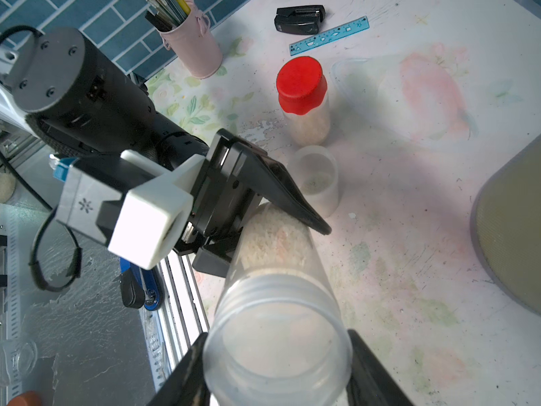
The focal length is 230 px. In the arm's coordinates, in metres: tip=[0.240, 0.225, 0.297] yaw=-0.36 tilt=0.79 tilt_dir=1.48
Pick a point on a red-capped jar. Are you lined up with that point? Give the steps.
Red-capped jar: pixel (301, 83)
Where the gripper would land if lowered straight down: (320, 299)
Gap right in the image ≈ -0.002 m
Gap up in the image ≈ 0.267 m
Image right, in the arm's axes = (cos(yaw), sin(yaw)) = (cos(-0.36), sin(-0.36)) = (0.936, -0.352)
Image up, in the arm's axes = (-sin(yaw), cos(yaw)) = (0.352, 0.936)
Move = gap right · image right + gap up · image up = -0.002 · (0.936, -0.352) + 0.267 · (0.352, 0.936) = (0.092, 0.251) m
New position = tip + move = (0.240, 0.225) + (0.092, 0.251) = (0.332, 0.476) m
Distance to move = √(0.092² + 0.251²) = 0.267 m
Lined up (within 0.02 m)? 0.267 ≥ 0.02, so no
